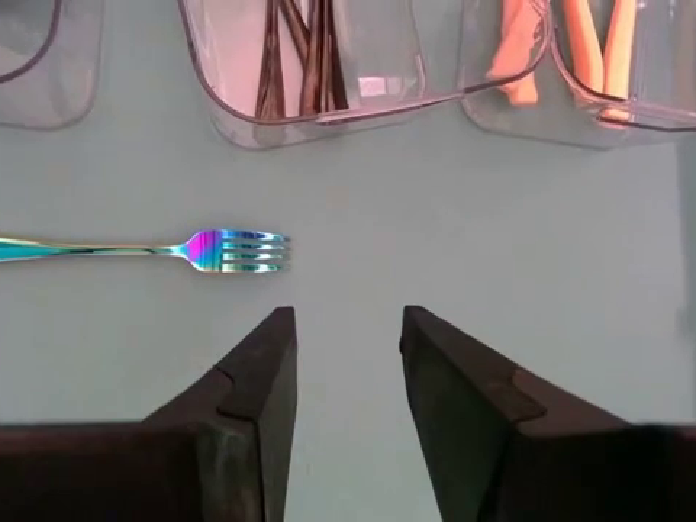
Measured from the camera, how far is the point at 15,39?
9.98 inches

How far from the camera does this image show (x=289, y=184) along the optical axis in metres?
0.304

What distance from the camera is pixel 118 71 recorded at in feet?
0.892

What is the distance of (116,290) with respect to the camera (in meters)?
0.273

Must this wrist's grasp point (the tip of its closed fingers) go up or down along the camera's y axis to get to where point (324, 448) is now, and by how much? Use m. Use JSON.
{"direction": "down", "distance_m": 0.105}

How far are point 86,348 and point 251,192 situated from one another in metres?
0.138

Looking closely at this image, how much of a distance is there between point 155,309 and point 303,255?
0.098 metres

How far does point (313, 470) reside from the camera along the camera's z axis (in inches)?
12.13

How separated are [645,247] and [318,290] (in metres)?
0.261

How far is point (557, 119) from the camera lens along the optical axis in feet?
1.182

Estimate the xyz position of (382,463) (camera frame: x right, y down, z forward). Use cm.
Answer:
(2.2, 13.6, 32.2)

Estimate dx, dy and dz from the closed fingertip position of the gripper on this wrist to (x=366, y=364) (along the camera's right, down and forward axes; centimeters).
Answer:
(1.2, 5.1, 21.0)

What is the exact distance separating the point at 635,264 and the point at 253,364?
38.6 cm

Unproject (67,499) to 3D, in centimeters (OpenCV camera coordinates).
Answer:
(-2.2, 1.9, 3.5)

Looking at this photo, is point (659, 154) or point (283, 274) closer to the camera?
point (283, 274)

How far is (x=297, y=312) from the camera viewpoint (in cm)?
30.6

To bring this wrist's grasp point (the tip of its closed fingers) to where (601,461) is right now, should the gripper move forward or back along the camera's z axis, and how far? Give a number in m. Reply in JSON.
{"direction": "back", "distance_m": 0.063}

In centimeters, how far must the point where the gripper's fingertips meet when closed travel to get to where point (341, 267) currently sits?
20.6

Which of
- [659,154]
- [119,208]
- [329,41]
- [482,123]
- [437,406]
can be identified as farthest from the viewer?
[659,154]

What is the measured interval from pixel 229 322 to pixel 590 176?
11.23 inches

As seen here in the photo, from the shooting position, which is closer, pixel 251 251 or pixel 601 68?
pixel 251 251

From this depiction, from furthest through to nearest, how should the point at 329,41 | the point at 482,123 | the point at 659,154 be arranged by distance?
1. the point at 659,154
2. the point at 482,123
3. the point at 329,41

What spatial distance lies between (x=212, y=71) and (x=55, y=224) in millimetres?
133

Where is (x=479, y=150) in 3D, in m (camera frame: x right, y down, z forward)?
(0.091, -0.078, 0.344)

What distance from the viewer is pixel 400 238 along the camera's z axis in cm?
32.7

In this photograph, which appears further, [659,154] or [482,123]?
[659,154]

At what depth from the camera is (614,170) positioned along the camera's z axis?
0.377 metres
